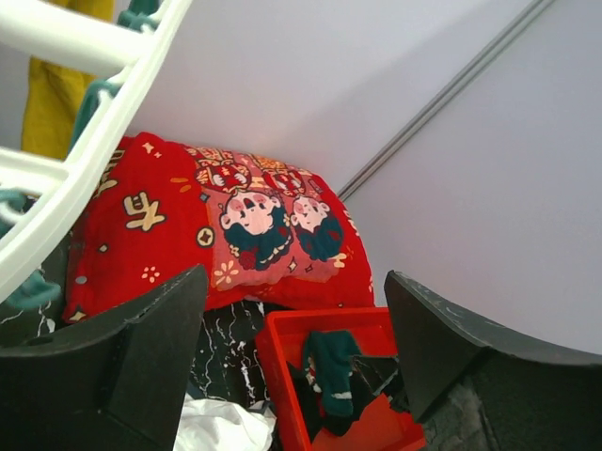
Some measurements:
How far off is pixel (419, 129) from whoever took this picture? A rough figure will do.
Roughly 101 centimeters.
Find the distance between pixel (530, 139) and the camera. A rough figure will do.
82 centimeters from the camera.
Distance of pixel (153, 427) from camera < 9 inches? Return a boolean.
True
